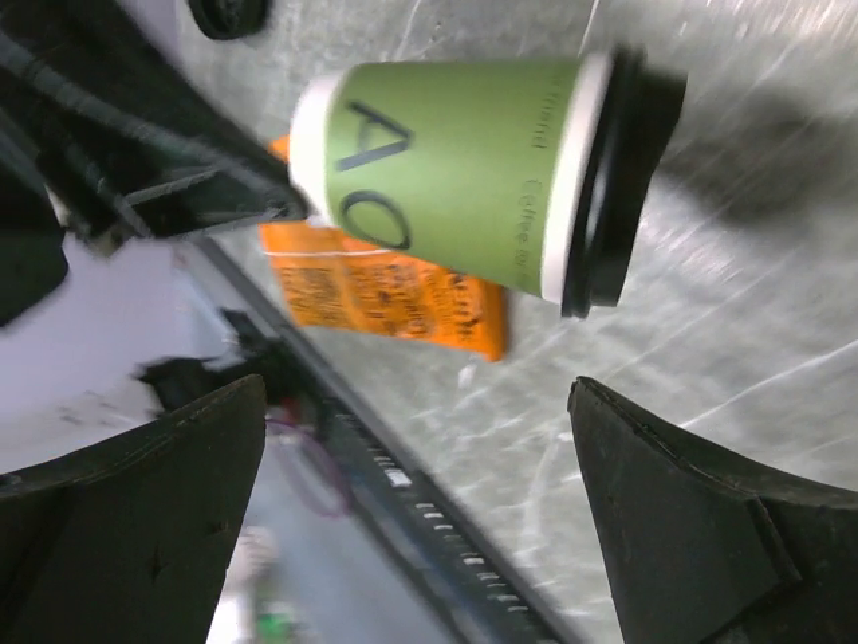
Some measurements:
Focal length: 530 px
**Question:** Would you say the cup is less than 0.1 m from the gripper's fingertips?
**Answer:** Yes

